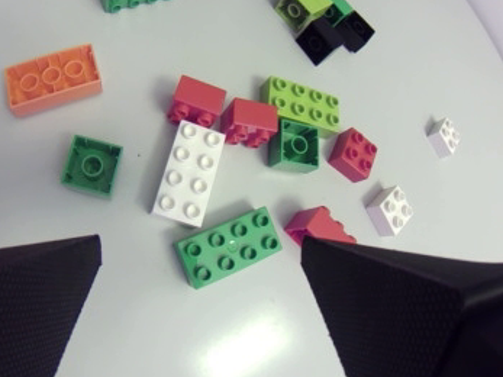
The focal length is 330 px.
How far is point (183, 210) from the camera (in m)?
0.198
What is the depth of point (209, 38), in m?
0.257
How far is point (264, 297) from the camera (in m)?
0.215
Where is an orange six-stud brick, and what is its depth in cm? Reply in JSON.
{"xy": [52, 79], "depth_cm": 20.3}
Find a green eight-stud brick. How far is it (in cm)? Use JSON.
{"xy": [226, 248], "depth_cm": 19.9}
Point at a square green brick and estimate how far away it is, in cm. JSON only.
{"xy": [99, 164], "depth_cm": 19.7}
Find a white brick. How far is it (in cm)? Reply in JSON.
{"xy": [189, 174], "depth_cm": 20.4}
